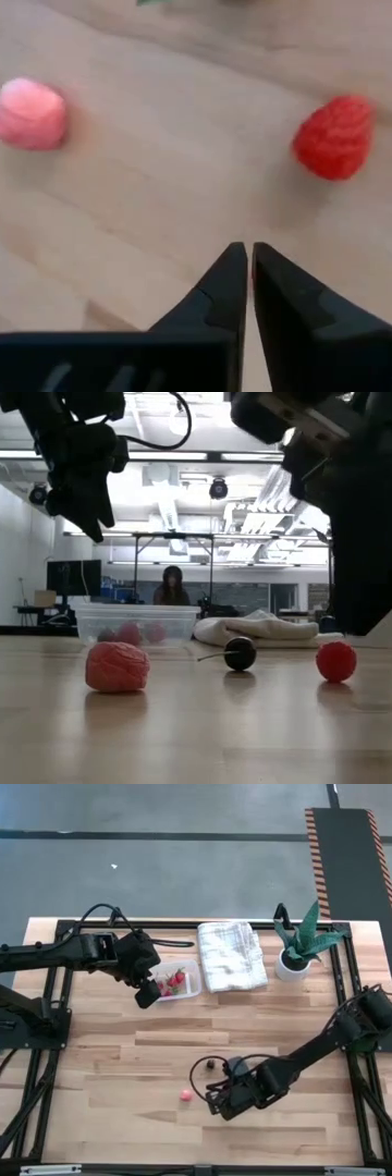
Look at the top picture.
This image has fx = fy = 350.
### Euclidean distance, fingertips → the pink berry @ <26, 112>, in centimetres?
10.7

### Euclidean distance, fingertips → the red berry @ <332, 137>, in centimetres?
4.3

